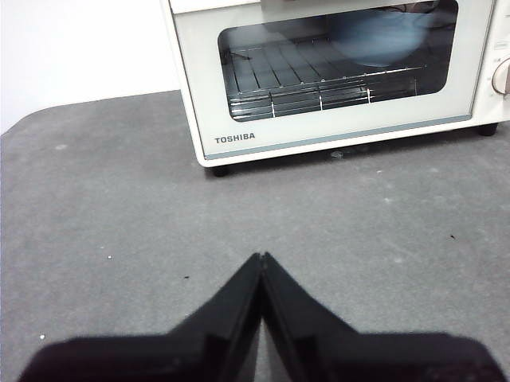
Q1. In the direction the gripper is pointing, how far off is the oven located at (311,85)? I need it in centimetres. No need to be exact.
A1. 27

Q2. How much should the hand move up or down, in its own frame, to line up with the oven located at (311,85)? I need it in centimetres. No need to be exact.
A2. up by 4

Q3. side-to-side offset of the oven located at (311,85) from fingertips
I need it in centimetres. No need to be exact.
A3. right by 5

